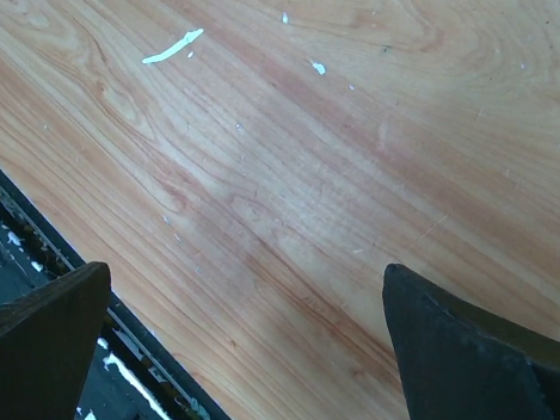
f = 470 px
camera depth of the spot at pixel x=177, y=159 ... 0.21 meters
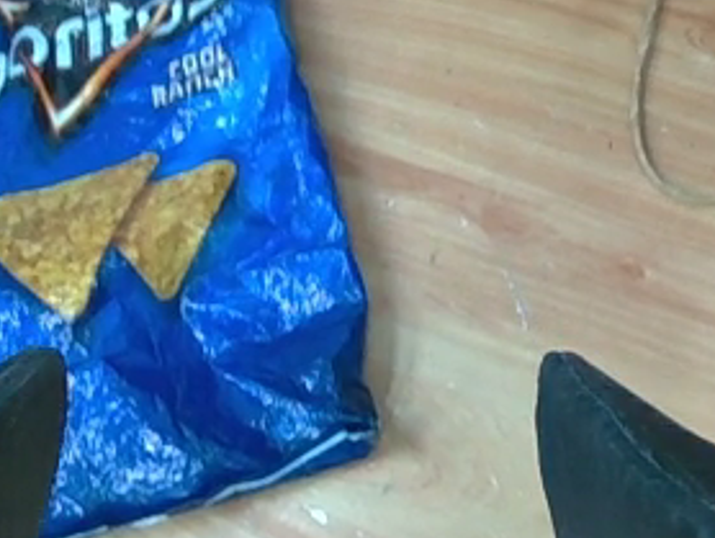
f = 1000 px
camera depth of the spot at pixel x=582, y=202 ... 0.37 meters
